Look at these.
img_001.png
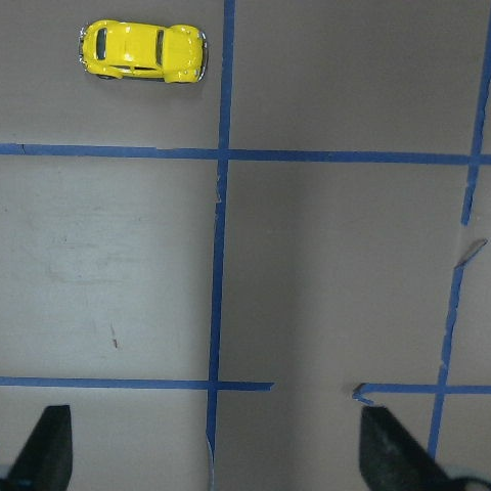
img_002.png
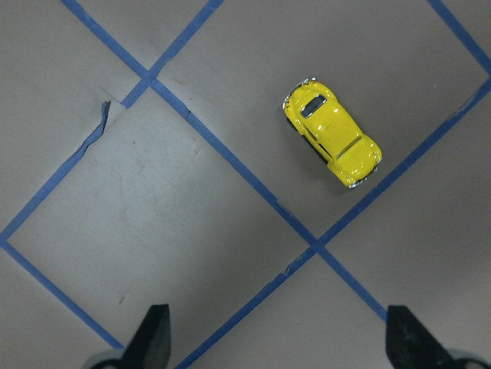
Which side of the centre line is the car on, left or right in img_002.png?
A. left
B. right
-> B
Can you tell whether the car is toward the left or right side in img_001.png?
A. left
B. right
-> A
